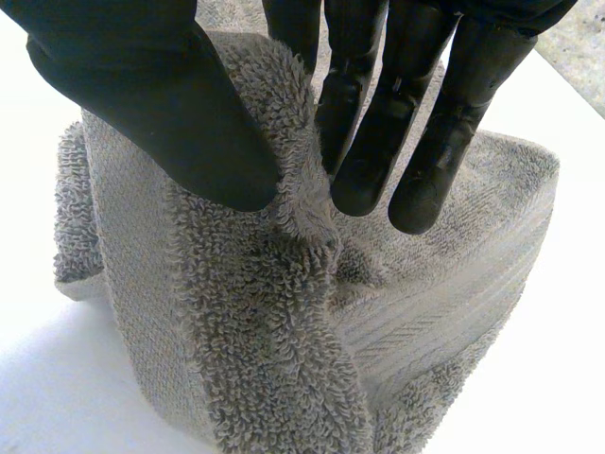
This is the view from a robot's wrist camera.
For the log: distance between the surface at (17, 259) and the surface at (604, 336)? Tell me briefly. A string stretched from the surface at (17, 259) to the surface at (604, 336) would measure 51.4 cm.
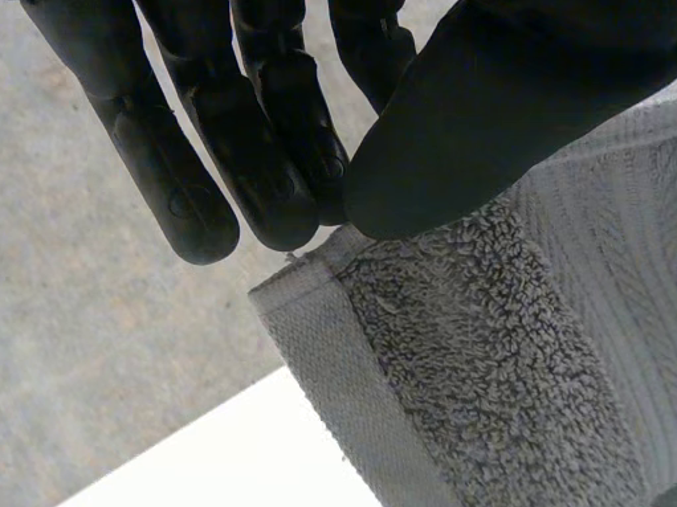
For the log: distance between the surface at (166, 506) and the surface at (19, 119)? Tell me briefly. A string stretched from the surface at (166, 506) to the surface at (19, 119) would measure 42.8 cm.
